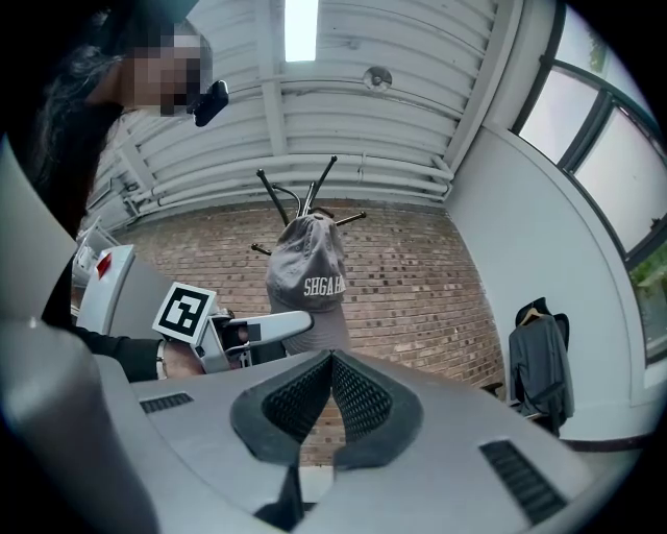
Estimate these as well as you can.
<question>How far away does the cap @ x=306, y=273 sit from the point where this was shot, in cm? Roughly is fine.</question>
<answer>Maybe 22 centimetres.</answer>
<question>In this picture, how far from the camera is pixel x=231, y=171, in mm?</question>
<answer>I'd estimate 1165 millimetres.</answer>
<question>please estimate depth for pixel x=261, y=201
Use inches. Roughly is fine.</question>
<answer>Roughly 59 inches.</answer>
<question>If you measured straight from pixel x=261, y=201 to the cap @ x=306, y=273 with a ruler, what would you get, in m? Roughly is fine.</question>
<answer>It's about 1.62 metres.</answer>
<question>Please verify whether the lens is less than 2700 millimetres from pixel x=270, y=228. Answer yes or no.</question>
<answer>Yes</answer>
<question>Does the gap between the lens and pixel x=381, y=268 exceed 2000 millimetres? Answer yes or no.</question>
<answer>No</answer>
